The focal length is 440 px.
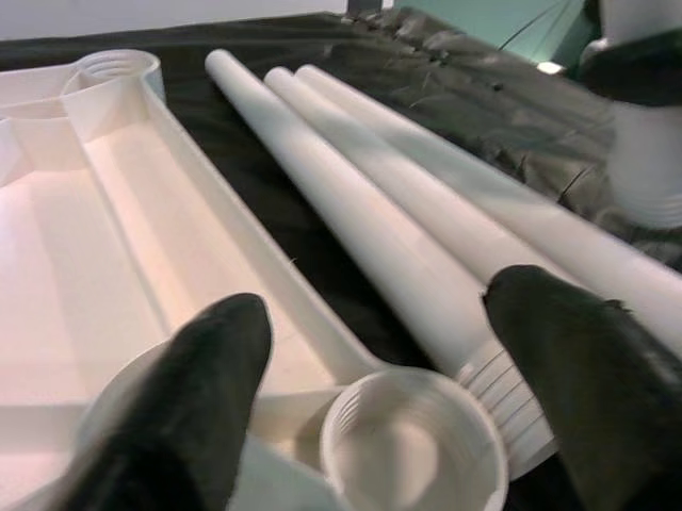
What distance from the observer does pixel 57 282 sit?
227mm

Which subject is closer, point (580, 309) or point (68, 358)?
point (580, 309)

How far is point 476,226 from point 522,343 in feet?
0.555

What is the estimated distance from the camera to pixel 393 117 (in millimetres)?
375

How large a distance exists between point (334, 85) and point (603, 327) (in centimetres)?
40.3

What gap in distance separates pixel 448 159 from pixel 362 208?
0.334 ft

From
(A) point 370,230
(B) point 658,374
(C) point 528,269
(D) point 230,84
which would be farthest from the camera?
(D) point 230,84

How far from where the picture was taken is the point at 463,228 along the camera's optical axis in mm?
249

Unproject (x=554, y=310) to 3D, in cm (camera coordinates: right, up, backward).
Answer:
(3.8, -1.0, -8.0)

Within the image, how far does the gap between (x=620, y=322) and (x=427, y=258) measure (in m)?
0.150

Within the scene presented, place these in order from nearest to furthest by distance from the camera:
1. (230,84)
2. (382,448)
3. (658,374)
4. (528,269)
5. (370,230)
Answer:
(658,374) < (528,269) < (382,448) < (370,230) < (230,84)

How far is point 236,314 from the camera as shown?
8.8 cm

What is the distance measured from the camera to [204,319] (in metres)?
0.084

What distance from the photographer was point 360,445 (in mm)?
167

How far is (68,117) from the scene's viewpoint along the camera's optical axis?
0.301 metres

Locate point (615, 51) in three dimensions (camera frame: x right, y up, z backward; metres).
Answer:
(0.108, 0.083, -0.178)

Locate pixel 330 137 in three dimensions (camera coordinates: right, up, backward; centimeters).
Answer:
(-1.5, 9.2, -34.5)

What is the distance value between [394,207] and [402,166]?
5.3 cm

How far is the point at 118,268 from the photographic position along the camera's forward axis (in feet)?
0.775

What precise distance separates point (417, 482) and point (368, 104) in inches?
12.72

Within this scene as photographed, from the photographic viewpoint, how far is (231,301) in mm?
95

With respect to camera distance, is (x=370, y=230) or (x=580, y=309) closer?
(x=580, y=309)
